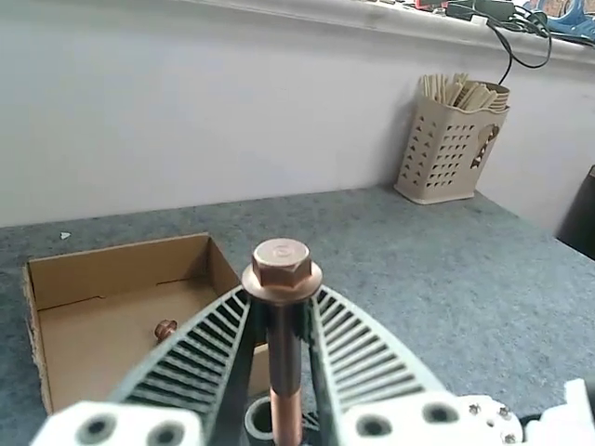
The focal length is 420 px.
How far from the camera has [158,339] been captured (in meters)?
0.349

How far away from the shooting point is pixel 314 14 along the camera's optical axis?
48.9cm

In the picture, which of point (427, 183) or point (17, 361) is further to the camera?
point (427, 183)

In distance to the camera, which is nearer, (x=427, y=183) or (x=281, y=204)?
(x=281, y=204)

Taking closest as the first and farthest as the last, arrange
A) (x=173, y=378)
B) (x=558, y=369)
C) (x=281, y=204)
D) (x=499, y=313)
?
(x=173, y=378), (x=558, y=369), (x=499, y=313), (x=281, y=204)

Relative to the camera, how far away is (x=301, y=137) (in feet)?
1.896

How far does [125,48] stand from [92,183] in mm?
151

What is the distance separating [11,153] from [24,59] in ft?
0.307

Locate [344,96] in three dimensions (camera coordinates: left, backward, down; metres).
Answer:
(-0.065, -0.578, -0.174)

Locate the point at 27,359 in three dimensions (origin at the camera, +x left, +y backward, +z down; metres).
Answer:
(0.204, -0.318, 0.103)

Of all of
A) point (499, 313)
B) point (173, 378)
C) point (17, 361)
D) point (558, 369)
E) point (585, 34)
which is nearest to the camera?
point (173, 378)

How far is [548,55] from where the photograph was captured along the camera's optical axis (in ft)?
2.402

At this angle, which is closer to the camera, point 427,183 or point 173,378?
point 173,378

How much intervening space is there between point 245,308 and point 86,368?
0.266 meters

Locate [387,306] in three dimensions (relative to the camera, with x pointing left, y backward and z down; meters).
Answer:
(-0.095, -0.444, 0.088)

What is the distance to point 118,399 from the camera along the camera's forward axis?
8.1 cm

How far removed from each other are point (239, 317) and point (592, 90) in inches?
39.98

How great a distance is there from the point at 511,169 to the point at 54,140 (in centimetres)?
81.2

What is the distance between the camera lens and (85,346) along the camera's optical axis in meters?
0.334

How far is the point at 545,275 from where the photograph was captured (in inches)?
21.87

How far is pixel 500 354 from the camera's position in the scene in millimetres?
412

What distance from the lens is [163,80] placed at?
449 millimetres

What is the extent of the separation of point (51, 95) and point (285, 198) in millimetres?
315
